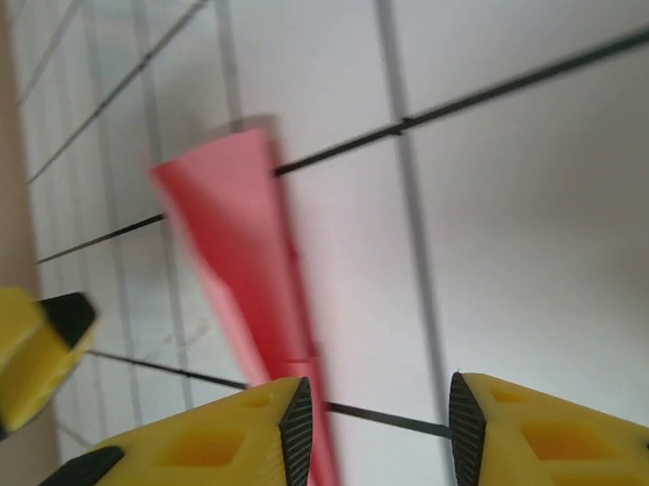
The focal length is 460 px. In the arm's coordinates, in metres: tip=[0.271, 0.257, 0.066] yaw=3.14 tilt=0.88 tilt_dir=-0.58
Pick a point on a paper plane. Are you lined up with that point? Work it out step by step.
Paper plane: pixel (238, 261)
Spot straight below the gripper: (511, 344)
Error right in the image: about -0.128 m
Error up in the image: about 0.019 m
Image right, in the arm's axes = (cos(yaw), sin(yaw)) = (cos(3.14), sin(3.14)) = (-1.000, 0.002)
Image up, in the arm's axes = (-sin(yaw), cos(yaw)) = (-0.002, -1.000)
Move = error right * image right + error up * image up = -0.128 * (-1.000, 0.002) + 0.019 * (-0.002, -1.000) = (0.128, -0.019) m
Goal = tip + move = (0.271, 0.257) + (0.128, -0.019) = (0.399, 0.238) m
Distance to move = sqrt(0.128^2 + (-0.019)^2) = 0.129 m
Lined up (within 0.02 m)? 0.129 >= 0.02, so no
